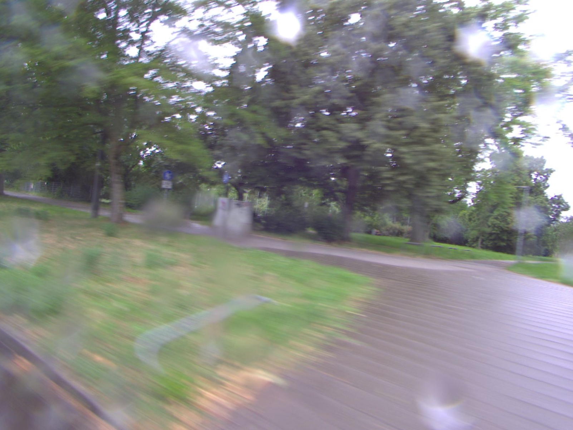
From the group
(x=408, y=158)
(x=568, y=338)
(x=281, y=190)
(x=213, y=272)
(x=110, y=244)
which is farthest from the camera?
(x=281, y=190)

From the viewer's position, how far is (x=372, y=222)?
4902 centimetres

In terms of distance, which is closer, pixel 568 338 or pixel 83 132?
pixel 568 338

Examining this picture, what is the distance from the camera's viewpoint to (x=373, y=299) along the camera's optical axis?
20.0ft

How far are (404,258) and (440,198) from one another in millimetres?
3244

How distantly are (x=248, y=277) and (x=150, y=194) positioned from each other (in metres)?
19.7

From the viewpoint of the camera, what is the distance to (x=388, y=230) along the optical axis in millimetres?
51380

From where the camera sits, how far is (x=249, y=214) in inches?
655

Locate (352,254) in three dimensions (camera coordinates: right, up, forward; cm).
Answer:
(227, -134, 1229)

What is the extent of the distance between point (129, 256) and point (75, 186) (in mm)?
27355

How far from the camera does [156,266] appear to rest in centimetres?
642

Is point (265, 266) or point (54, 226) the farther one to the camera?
point (54, 226)

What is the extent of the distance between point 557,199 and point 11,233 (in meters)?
66.1

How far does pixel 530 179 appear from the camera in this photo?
1977 inches

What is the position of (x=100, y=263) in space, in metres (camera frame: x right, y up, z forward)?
(-2.96, -0.75, 5.51)

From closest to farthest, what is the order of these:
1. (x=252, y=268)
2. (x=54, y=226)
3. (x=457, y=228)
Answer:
1. (x=252, y=268)
2. (x=54, y=226)
3. (x=457, y=228)

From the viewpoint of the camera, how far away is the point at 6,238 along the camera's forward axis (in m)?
7.48

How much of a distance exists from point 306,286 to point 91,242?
5.50 metres

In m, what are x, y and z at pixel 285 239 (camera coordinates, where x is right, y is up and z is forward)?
(-0.06, -1.01, 15.05)

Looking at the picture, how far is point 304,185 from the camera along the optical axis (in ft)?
45.9

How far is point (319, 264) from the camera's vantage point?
8.14 metres

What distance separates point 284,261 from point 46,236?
19.6 feet
